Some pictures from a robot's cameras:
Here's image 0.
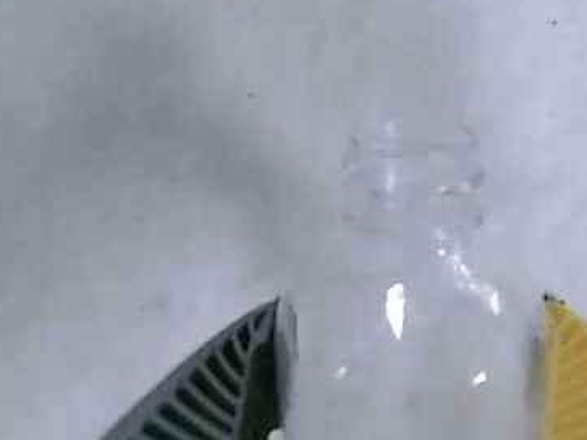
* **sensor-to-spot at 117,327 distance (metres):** 0.144
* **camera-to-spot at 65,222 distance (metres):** 0.142
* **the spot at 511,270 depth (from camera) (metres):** 0.152
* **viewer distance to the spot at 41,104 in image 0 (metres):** 0.141
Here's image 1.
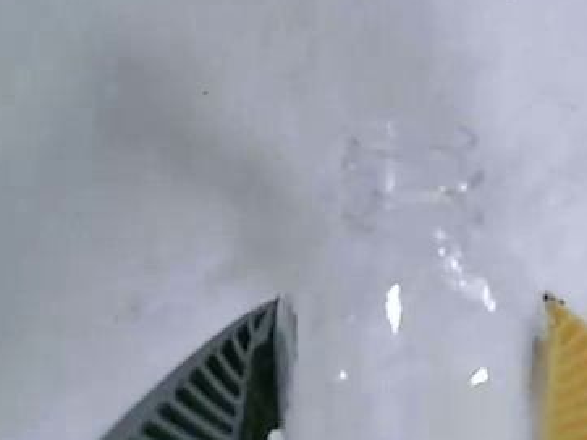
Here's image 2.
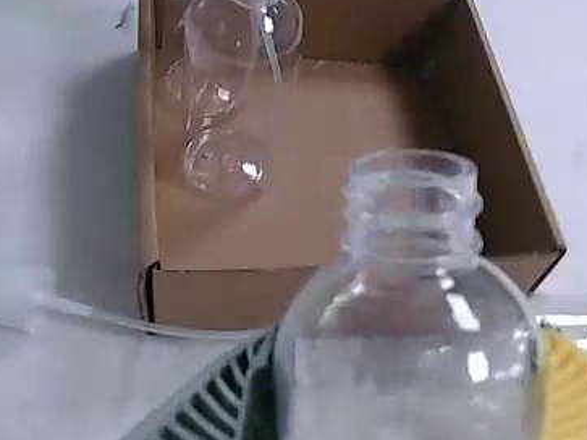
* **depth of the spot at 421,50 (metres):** 0.378
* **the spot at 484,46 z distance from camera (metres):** 0.334
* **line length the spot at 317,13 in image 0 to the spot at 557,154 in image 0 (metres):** 0.059
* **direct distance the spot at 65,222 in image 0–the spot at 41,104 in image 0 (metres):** 0.022
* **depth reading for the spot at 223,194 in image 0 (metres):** 0.144
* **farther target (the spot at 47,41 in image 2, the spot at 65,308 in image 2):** spot at 47,41 in image 2
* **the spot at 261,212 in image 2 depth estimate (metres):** 0.315
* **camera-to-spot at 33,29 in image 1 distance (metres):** 0.144
